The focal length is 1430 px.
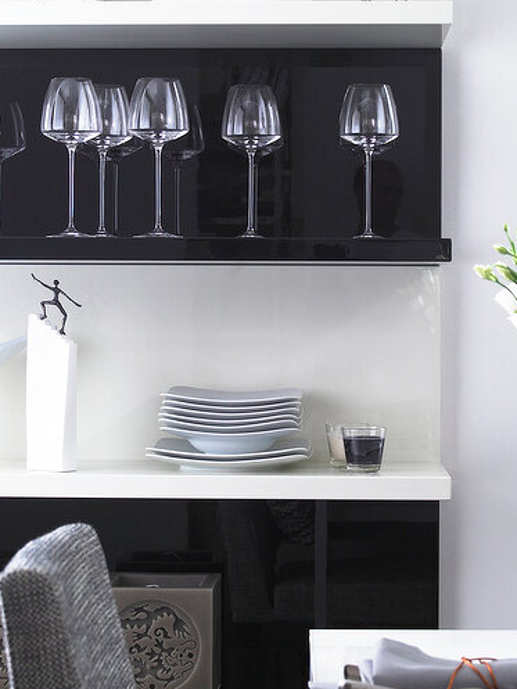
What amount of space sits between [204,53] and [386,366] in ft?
2.32

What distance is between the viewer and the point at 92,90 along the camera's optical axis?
8.36 ft

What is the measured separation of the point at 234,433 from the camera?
2.61m

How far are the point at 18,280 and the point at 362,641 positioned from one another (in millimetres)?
1309

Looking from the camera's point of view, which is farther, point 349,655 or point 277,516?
point 277,516

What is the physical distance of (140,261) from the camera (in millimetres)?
2539

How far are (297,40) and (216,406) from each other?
0.72m

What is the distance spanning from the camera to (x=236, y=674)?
267 cm

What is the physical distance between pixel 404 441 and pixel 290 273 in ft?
1.30

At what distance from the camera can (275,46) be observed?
2.78 meters

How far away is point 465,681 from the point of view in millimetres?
1451

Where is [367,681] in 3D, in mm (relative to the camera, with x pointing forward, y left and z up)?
(1472, -113, -347)

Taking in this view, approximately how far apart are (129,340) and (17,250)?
35 centimetres

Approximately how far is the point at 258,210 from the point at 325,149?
0.58 feet

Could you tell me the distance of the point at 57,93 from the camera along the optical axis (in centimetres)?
255

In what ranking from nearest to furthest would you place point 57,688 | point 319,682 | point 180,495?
point 57,688 < point 319,682 < point 180,495

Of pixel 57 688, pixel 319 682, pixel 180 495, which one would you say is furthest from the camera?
pixel 180 495

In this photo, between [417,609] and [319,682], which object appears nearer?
[319,682]

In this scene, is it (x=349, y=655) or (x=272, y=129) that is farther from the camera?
(x=272, y=129)

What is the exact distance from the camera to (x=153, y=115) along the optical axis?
2531 millimetres

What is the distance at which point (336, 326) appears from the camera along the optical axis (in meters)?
2.80

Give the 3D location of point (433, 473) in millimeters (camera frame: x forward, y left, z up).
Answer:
(2574, -315, -233)

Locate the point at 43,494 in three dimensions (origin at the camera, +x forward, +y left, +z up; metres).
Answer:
(2.54, 0.38, -0.26)
